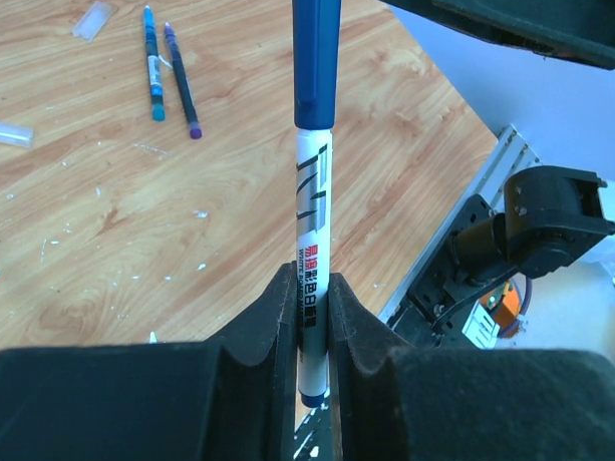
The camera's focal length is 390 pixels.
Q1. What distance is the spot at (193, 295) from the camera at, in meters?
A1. 0.29 m

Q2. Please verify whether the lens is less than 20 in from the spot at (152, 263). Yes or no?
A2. yes

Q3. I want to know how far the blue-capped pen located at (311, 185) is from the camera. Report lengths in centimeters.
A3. 11 cm

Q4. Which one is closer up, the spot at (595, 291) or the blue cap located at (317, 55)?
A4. the blue cap located at (317, 55)

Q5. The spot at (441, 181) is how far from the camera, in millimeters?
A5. 482 mm

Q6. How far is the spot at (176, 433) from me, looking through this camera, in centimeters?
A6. 3 cm

